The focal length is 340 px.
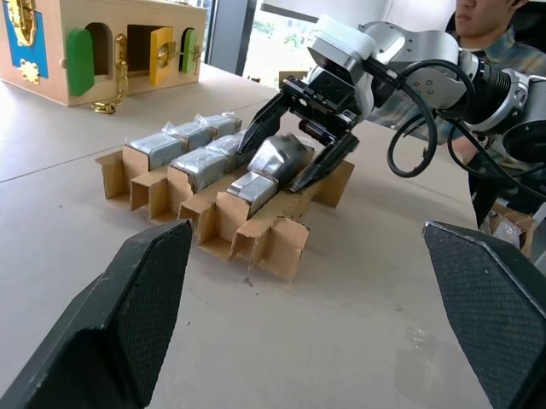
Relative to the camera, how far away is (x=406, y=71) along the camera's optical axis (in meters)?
0.309

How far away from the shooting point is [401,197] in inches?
16.94

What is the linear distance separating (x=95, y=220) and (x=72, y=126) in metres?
0.181

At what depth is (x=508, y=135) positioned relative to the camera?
35.8cm

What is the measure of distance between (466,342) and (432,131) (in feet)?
0.874

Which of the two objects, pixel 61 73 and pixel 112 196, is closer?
pixel 112 196

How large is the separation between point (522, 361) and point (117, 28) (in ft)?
1.703

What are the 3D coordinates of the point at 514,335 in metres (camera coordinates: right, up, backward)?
(0.046, -0.025, -0.064)

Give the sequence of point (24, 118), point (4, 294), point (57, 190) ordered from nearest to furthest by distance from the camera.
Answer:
point (4, 294), point (57, 190), point (24, 118)

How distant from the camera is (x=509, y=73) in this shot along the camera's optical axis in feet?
1.127

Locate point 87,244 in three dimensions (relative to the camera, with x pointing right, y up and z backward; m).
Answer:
(-0.132, -0.028, -0.235)

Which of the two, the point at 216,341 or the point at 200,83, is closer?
the point at 216,341

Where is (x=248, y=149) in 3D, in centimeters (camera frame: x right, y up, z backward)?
(-2.3, 5.2, -30.8)

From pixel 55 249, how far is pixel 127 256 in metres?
0.191

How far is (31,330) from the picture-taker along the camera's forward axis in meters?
0.175

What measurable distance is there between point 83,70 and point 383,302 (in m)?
0.414

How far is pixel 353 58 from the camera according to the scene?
262mm

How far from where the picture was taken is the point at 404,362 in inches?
8.55

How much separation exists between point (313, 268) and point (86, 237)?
0.173 m

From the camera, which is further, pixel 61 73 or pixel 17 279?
pixel 61 73

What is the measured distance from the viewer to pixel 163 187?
0.857 feet

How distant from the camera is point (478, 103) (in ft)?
1.118

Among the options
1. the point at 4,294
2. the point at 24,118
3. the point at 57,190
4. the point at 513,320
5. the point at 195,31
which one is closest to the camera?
the point at 513,320
